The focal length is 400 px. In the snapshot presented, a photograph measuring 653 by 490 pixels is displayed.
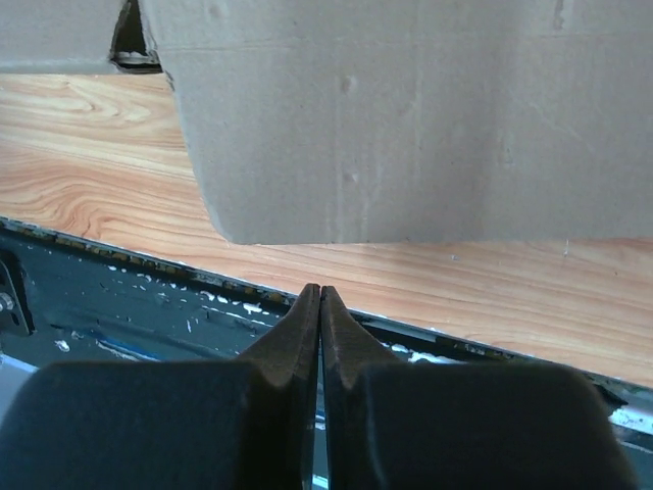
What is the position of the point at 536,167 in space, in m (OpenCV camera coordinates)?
(0.058, -0.020, 0.108)

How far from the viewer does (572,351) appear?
0.166m

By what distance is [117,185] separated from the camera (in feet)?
0.705

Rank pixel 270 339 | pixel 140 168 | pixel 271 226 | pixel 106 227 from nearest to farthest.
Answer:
pixel 270 339 < pixel 271 226 < pixel 140 168 < pixel 106 227

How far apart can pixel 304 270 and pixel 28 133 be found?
0.176m

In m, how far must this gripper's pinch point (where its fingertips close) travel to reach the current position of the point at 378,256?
0.045

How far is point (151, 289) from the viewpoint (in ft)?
0.783

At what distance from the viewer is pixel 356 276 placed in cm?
18.7

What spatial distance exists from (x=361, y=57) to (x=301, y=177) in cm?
3.5

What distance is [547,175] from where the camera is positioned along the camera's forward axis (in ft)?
0.356

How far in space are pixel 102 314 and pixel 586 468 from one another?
0.290 m

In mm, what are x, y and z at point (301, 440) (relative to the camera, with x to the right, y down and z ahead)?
(-3, 30, 60)

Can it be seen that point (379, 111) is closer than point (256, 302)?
Yes

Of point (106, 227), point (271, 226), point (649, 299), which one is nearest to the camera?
point (271, 226)

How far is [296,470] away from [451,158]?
0.084 m

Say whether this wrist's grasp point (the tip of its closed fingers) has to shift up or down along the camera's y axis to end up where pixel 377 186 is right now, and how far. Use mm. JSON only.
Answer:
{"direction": "up", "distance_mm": 35}

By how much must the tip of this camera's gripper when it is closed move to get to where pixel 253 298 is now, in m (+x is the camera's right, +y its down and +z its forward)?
(-0.032, 0.011, 0.068)

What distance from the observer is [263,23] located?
10.1 cm

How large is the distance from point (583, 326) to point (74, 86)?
26.0 cm

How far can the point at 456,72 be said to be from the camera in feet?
0.331

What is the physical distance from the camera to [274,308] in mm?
214

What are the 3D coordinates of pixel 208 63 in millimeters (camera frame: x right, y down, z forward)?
(-31, -48, 105)

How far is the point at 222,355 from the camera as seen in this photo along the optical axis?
243 mm

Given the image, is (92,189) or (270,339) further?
(92,189)

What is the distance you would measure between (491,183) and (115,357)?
0.271 m

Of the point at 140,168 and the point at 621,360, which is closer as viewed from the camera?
the point at 621,360

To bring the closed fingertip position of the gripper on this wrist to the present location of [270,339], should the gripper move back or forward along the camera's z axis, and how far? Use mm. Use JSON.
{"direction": "back", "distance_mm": 55}
